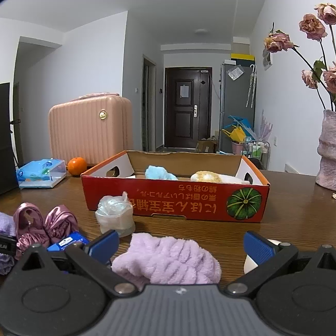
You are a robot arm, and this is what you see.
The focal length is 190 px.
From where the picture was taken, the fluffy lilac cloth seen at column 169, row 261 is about 0.5 ft away.
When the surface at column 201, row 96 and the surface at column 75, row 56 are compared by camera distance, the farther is the surface at column 201, row 96.
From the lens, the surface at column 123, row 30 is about 7.8 ft away.
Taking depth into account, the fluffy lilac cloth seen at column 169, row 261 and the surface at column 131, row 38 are 11.2 ft apart.
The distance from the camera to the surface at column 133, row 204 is 1.1 ft.
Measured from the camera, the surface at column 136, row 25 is 8.7 ft away.
